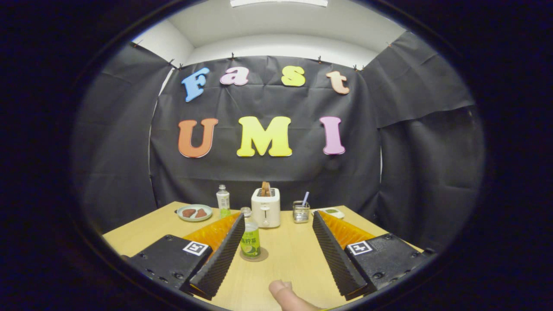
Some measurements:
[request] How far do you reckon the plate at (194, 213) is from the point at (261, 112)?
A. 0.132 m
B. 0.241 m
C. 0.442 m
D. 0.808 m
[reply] D
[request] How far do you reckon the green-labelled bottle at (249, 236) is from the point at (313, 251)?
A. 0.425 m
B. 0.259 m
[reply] B
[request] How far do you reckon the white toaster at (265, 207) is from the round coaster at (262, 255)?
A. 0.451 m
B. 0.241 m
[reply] B
